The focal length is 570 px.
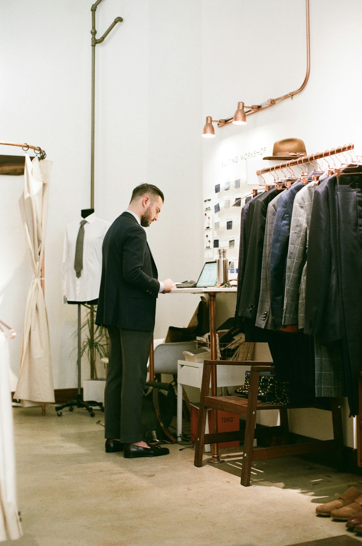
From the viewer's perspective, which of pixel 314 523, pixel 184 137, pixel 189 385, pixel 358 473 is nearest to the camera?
pixel 314 523

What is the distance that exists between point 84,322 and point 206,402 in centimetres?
262

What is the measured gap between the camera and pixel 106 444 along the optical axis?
365 centimetres

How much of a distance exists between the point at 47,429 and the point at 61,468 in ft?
3.84

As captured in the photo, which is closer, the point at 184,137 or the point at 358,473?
the point at 358,473

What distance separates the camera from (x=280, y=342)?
3.11 metres

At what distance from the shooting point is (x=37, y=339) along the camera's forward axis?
4.86 m

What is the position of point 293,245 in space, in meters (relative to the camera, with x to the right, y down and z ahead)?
(0.55, -0.14, 2.79)

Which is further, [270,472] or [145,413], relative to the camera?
[145,413]

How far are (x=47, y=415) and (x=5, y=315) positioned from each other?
108cm

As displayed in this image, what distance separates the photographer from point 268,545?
7.00 ft

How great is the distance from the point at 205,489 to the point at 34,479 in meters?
0.92

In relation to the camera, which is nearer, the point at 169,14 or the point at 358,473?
the point at 358,473

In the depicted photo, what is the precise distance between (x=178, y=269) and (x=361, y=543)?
3.40 meters

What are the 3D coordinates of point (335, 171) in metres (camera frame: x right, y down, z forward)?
(0.73, -0.48, 2.70)

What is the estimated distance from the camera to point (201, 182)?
5027 millimetres

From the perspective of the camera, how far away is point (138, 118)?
5.88 m

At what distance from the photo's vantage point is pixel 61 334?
566 centimetres

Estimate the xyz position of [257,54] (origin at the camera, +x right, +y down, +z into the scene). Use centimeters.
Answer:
(56, -160, 419)

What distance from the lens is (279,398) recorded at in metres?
3.15

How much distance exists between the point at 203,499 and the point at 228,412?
536 mm

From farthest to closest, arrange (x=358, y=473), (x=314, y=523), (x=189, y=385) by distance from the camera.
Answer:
(x=189, y=385) > (x=358, y=473) > (x=314, y=523)

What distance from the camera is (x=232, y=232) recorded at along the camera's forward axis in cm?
439
